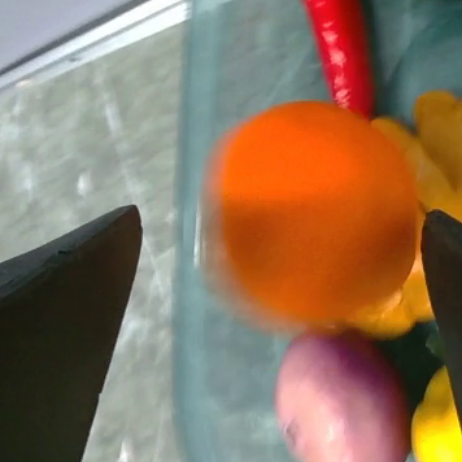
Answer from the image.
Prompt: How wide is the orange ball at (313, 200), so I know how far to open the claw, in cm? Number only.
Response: 6.1

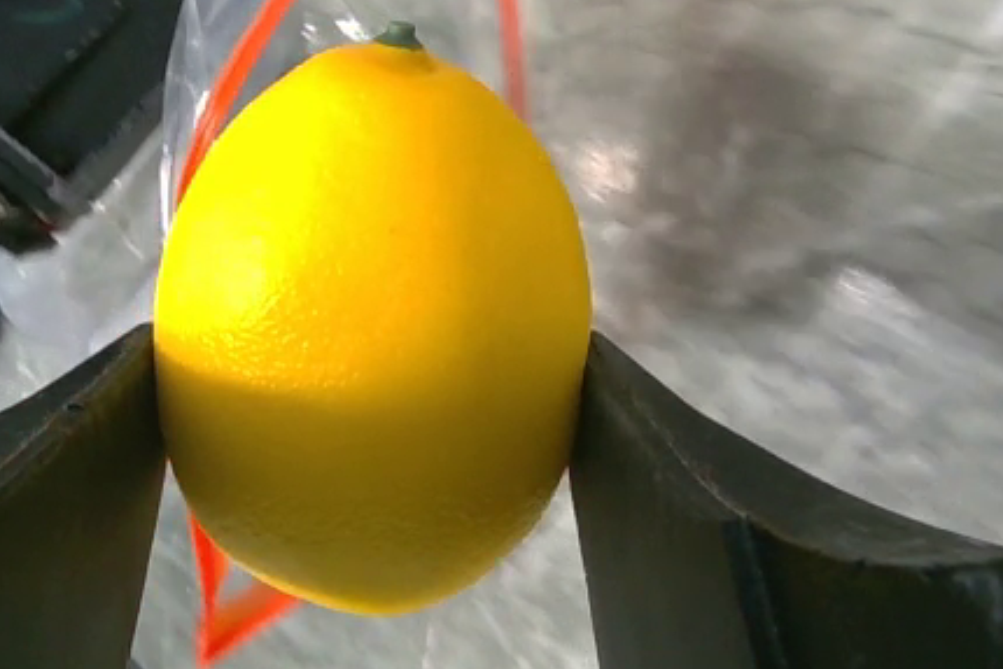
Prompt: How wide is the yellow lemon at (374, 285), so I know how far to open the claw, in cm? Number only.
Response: 5.9

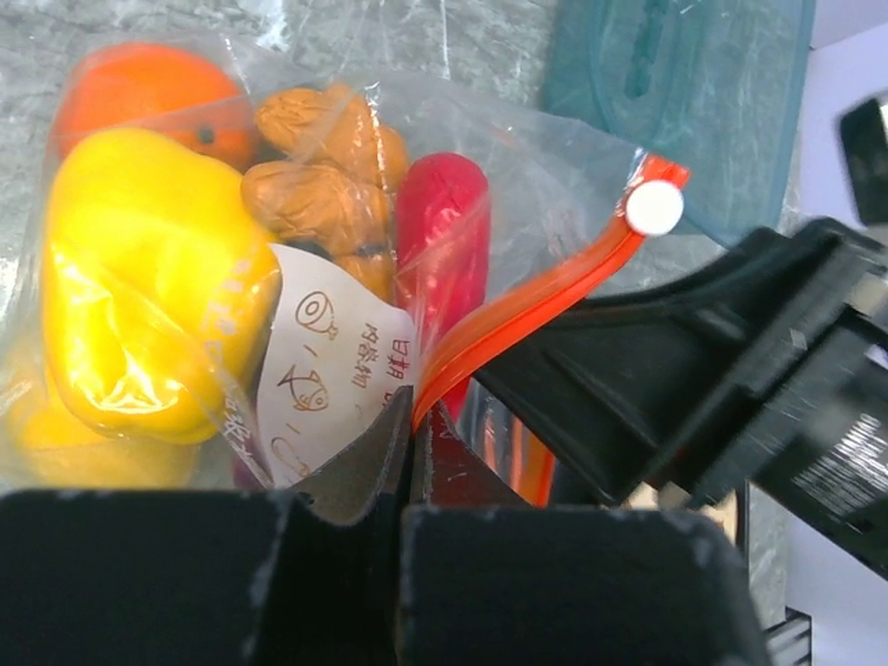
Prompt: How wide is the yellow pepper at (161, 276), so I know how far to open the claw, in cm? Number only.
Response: 7.1

